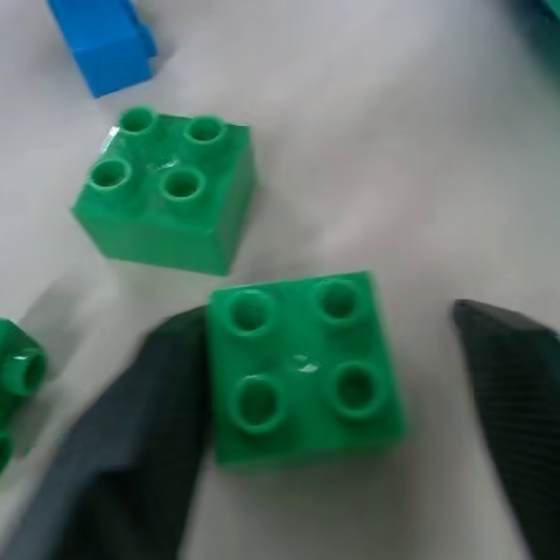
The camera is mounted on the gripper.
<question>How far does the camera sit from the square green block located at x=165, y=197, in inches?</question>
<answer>3.8 inches</answer>
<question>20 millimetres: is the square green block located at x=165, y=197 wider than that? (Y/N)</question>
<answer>Y</answer>
